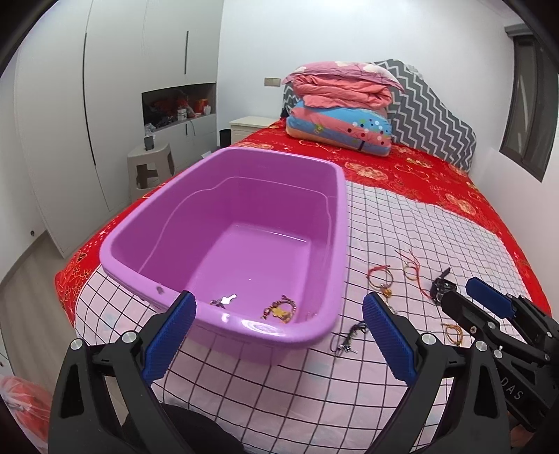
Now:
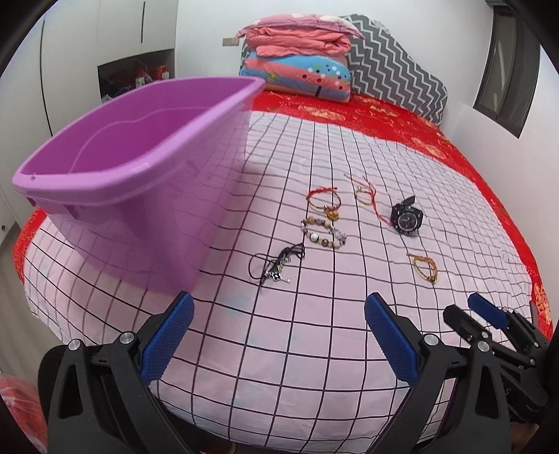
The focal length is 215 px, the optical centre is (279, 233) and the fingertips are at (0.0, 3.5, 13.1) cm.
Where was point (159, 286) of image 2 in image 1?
[253, 358]
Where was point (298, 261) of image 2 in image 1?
[363, 335]
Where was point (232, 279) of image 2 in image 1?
[315, 352]
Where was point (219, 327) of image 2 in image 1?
[305, 389]
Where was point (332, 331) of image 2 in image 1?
[386, 388]
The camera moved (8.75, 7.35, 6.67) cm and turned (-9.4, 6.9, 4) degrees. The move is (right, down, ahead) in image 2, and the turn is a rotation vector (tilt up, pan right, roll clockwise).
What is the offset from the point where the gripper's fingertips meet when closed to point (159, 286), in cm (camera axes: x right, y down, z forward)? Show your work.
In image 1: (253, 358)
Lens distortion: too large to triangulate
Depth by eye: about 21.6 cm
Right of the camera: about -14.0 cm
Down from the camera: about 6.2 cm
From the fingertips = (right, down, depth) - fingertips = (-14.0, 6.2, 21.6) - (0.0, 3.5, 13.1) = (-14.0, 2.7, 8.5) cm
If I closed now, would that point be between the fingertips? no
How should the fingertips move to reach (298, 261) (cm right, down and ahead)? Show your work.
In image 1: (363, 335)
Lens distortion: too large to triangulate
Depth by eye: about 29.5 cm
Right of the camera = (x - centre x) * depth / focal length = (298 - 279) * 29.5 / 215 = 2.6 cm
Down from the camera = (y - centre y) * depth / focal length = (261 - 233) * 29.5 / 215 = 3.8 cm
From the fingertips = (right, down, depth) - fingertips = (2.6, 3.8, 29.5) - (0.0, 3.5, 13.1) = (2.6, 0.3, 16.4) cm
If I closed now, would that point be between the fingertips? no
